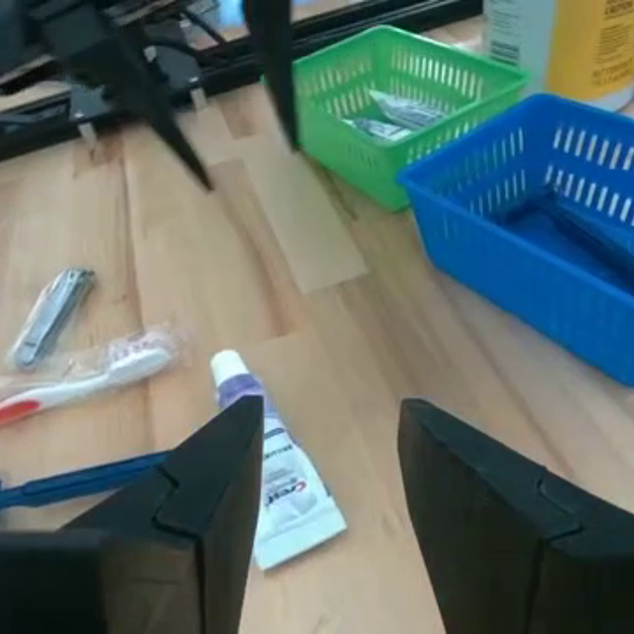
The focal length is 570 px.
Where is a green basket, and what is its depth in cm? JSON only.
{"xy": [384, 60], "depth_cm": 43.5}
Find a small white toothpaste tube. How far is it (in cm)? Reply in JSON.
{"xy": [302, 522], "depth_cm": 22.1}
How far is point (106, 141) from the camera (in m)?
0.52
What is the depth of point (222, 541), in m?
0.07
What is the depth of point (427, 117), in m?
0.38
